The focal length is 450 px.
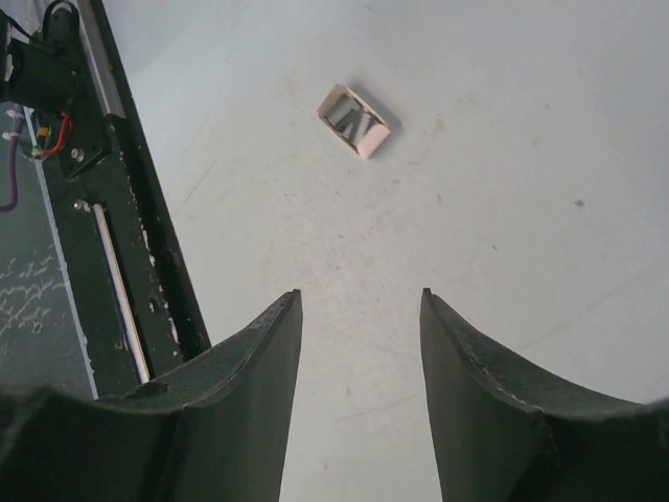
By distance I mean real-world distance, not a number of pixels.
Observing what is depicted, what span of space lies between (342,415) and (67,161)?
0.41 metres

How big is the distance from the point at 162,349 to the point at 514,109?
37.5 centimetres

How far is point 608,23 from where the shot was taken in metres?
0.29

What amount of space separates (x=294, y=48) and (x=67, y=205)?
313 mm

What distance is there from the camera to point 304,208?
384mm

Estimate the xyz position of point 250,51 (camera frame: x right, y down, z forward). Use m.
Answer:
(-0.077, -0.184, 0.422)

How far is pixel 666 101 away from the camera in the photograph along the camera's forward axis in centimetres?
26.9

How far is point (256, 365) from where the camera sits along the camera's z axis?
3.46 inches

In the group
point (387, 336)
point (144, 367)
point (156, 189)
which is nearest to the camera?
point (387, 336)

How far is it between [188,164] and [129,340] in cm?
18.4

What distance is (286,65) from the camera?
0.40 m

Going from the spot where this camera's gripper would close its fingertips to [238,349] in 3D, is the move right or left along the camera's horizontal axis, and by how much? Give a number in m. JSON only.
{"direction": "left", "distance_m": 0.028}

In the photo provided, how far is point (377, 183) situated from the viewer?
35.5cm

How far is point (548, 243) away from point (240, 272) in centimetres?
25.6

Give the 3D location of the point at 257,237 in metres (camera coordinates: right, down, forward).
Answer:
(-0.067, -0.012, 0.404)

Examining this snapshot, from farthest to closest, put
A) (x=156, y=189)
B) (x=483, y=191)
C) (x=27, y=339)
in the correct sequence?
1. (x=27, y=339)
2. (x=156, y=189)
3. (x=483, y=191)

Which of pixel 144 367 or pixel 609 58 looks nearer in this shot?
pixel 609 58

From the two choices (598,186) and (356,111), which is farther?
(356,111)

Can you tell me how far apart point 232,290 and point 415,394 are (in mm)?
186

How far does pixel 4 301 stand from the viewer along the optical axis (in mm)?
557

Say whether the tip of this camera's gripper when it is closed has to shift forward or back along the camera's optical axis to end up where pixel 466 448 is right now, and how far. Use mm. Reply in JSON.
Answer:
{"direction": "back", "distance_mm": 67}

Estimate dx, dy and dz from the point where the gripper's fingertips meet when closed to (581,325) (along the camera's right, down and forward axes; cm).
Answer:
(15.3, 3.2, 13.3)

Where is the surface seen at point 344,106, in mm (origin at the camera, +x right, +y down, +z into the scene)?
(9, -117, 365)

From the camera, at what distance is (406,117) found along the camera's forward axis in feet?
1.14

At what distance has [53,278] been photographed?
20.43 inches

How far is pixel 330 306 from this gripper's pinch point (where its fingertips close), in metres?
0.22

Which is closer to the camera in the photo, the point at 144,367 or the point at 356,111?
the point at 356,111
